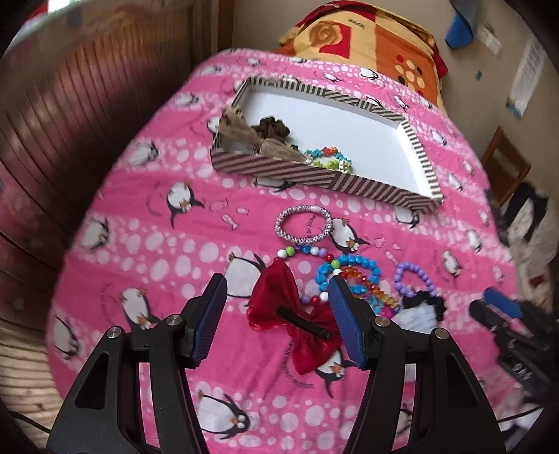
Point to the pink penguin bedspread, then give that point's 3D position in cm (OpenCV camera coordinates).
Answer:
(147, 224), at (-14.4, -0.5, 20.9)

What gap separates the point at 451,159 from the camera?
0.374 meters

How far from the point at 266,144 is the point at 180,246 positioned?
0.153 m

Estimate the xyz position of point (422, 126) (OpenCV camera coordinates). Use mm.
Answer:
(365, -256, 401)

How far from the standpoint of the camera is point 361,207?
262 millimetres

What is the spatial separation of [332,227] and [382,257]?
7.1 centimetres

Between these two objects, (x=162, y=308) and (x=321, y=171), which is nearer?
(x=162, y=308)

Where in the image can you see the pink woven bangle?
(303,224)

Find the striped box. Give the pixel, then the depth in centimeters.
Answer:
(314, 180), 25.2 centimeters

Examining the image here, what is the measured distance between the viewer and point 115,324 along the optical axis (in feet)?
0.505

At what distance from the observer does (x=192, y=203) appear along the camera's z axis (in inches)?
9.07

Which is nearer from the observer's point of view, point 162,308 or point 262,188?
point 162,308

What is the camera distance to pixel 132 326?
0.520 feet

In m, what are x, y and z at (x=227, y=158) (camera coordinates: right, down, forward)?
(-0.057, -0.080, 0.233)

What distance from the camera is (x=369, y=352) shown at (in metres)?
0.063

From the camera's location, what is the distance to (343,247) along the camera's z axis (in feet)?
0.761

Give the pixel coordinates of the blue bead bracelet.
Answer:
[349, 265]

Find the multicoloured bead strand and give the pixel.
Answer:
[307,250]

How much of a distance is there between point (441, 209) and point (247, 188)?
0.323 meters

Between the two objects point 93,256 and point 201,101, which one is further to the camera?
point 201,101

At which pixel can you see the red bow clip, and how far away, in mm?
(297,323), 165 mm

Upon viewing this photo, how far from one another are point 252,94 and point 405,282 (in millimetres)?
399

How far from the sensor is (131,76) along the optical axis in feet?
0.990
